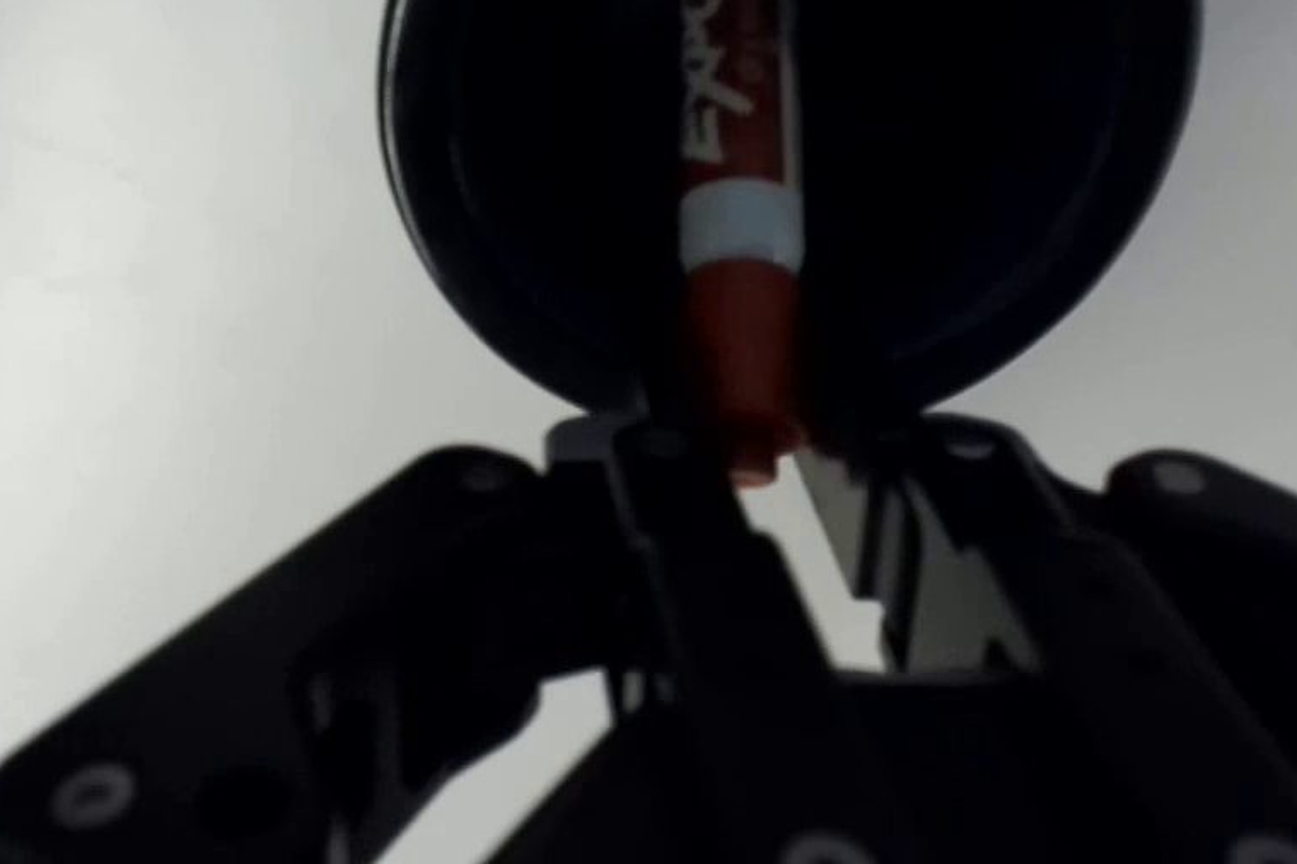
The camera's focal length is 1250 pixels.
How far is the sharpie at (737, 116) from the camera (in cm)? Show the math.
True size ~ 1.6 cm
Edges: (680, 117), (795, 116)
Size in the image = sqrt((795 - 680)**2 + (117 - 116)**2) = 115 px
Depth = focal length * true size / size in the image = 1250 * 1.6 / 115 = 17.4 cm
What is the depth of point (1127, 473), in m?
0.121
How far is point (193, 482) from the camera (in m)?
0.290
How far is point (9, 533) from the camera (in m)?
0.296
